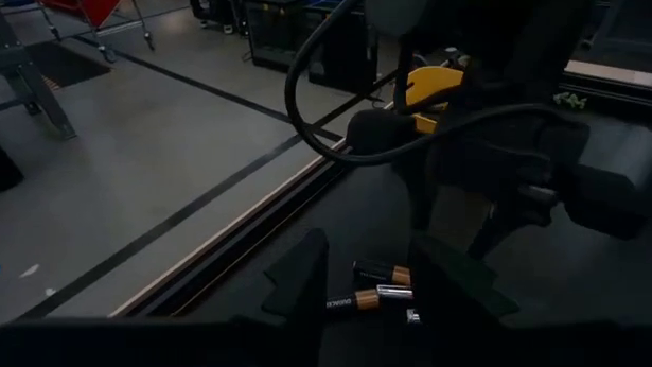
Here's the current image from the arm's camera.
Q: Which lies at the greater depth: the point at [68, 264] or the point at [350, 110]?
A. the point at [68, 264]
B. the point at [350, 110]
A: B
Q: How far back is the point at [383, 85] relative to the point at [12, 230], as seen by the camera?
A. 0.2 meters
B. 0.5 meters
C. 0.3 meters
D. 0.9 meters
A: D
Q: please estimate depth for the point at [31, 29]
A. 13.8 meters
B. 6.9 meters
C. 1.8 meters
D. 3.5 meters
A: D
